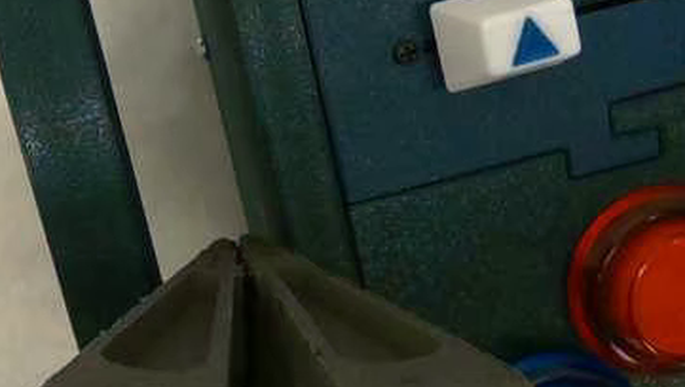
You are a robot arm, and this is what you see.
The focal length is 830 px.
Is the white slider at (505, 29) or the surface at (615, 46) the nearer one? The white slider at (505, 29).
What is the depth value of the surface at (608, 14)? 14.0cm.
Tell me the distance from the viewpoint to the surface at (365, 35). 13.1cm.
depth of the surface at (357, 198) 13.7cm.
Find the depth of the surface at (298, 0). 12.7cm.
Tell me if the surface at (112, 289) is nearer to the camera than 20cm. Yes.
